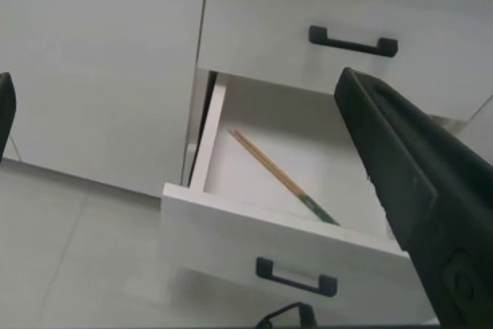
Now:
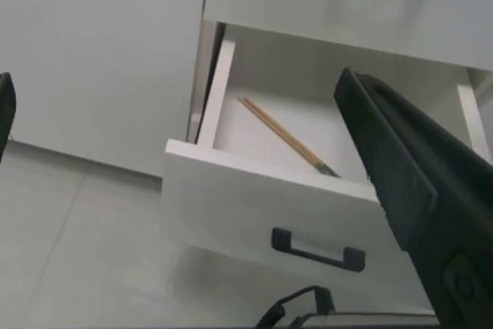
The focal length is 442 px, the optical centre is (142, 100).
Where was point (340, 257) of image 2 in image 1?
[315, 283]
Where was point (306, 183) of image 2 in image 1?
[285, 224]
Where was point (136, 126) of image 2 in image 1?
[137, 153]
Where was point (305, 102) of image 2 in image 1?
[290, 134]
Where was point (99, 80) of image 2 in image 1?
[103, 114]
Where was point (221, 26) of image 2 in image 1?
[213, 73]
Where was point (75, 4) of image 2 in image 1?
[82, 51]
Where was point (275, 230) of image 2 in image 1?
[259, 259]
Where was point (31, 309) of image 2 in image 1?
[39, 320]
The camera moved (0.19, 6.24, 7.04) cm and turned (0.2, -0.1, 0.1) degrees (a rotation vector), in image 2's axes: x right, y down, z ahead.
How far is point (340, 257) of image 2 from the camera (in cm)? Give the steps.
In image 1: (315, 283)
Lens distortion: small
With the camera's turn undone = (315, 283) rotated by (-0.2, 0.1, -0.1) degrees = (316, 285)
Parallax in y = 285 - 257 = 28 px
Pixels from centre = 285 - 100 = 185 px
Depth = (focal length · move down - pixels from centre · move ahead) / parallax = (442 · 6.24 - 185 · 7.04) / 28 = (2758.08 - 1302.4) / 28 = 1455.68 / 28 = 52.0 cm
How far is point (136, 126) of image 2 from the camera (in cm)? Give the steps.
In image 1: (137, 153)
Lens distortion: small
With the camera's turn undone = (137, 153) rotated by (-0.2, 0.1, -0.1) degrees = (138, 155)
Parallax in y = 155 - 126 = 29 px
Pixels from centre = 155 - 100 = 55 px
Depth = (focal length · move down - pixels from centre · move ahead) / parallax = (442 · 6.24 - 55 · 7.04) / 29 = (2758.08 - 387.2) / 29 = 2370.88 / 29 = 81.8 cm
